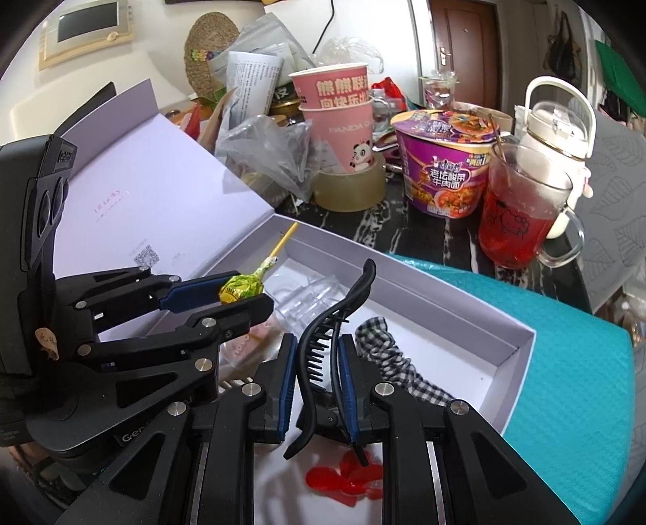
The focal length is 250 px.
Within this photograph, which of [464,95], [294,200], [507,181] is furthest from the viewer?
[464,95]

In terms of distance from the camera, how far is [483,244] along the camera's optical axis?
0.216m

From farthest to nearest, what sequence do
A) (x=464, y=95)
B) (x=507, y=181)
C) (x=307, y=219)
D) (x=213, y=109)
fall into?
(x=464, y=95), (x=213, y=109), (x=307, y=219), (x=507, y=181)

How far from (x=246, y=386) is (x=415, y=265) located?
7.41 inches

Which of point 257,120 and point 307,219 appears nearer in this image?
point 257,120

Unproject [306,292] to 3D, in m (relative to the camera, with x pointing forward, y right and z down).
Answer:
(0.207, -0.010, 0.014)

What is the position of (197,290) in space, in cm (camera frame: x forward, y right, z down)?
(13.6, -7.2, 0.9)

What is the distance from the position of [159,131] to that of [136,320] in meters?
0.210

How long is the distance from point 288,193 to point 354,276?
0.206 m

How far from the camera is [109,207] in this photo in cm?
16.8

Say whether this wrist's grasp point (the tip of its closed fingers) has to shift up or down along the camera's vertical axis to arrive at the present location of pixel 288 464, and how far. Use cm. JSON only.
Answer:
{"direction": "down", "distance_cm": 9.0}

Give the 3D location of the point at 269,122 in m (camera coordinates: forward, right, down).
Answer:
(0.181, -0.041, -0.131)

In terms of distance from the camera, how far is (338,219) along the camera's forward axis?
298 mm

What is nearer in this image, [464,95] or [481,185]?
[481,185]

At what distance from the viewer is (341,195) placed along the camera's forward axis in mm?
289

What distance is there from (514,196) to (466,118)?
159mm

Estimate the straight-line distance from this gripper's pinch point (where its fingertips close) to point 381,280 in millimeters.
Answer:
68

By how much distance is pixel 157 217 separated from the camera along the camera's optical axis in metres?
0.179

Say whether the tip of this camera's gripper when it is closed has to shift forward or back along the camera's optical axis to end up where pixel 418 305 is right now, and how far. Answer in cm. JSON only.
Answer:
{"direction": "forward", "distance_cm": 2.9}

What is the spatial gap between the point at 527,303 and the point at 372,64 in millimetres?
509

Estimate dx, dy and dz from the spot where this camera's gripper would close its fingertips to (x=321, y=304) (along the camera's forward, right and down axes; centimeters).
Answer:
(7.3, 0.2, -1.3)

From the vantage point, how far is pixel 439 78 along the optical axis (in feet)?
1.169

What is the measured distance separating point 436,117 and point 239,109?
0.286m

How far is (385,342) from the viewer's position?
0.146 m

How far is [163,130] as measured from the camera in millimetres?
207

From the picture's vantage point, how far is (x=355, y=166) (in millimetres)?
268

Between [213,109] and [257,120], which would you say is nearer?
[257,120]
